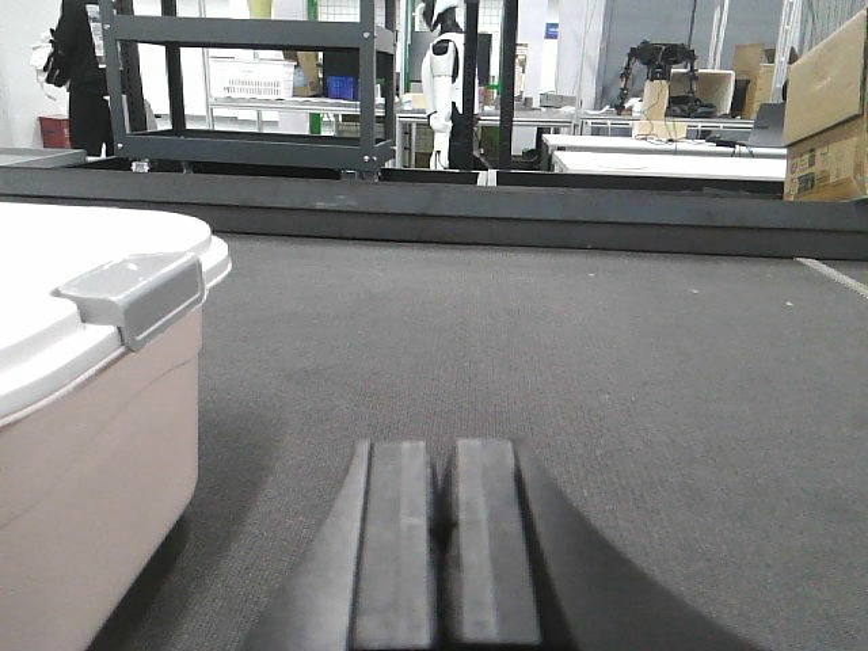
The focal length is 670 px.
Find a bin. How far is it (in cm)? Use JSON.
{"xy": [103, 285], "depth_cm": 23.6}
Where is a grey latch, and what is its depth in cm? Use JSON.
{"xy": [137, 294], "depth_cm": 23.8}
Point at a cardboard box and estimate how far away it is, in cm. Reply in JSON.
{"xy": [827, 105], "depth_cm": 97.2}
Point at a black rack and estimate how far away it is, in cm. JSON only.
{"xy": [366, 152], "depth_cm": 154.2}
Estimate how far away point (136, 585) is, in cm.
31.6
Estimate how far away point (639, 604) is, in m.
0.071
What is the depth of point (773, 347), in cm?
61.6
